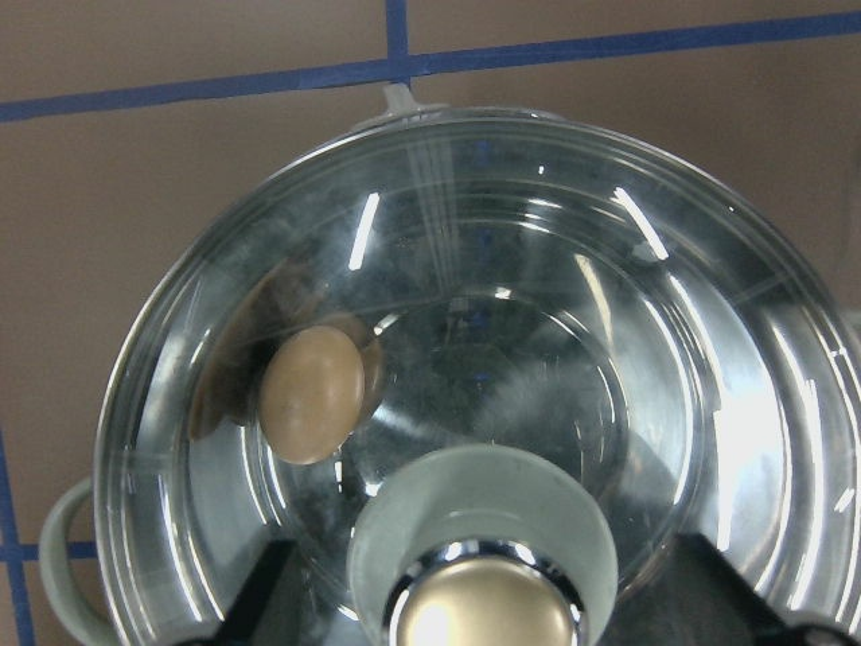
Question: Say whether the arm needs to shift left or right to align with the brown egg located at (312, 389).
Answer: left

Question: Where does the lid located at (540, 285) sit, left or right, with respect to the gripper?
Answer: right

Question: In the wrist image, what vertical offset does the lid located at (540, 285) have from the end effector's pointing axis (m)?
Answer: up by 0.06

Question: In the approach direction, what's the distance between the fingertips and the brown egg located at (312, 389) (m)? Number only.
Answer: 0.09

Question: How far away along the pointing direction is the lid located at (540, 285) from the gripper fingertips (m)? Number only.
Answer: 0.12

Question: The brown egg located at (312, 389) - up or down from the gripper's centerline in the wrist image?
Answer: up

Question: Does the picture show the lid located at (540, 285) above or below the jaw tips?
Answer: above

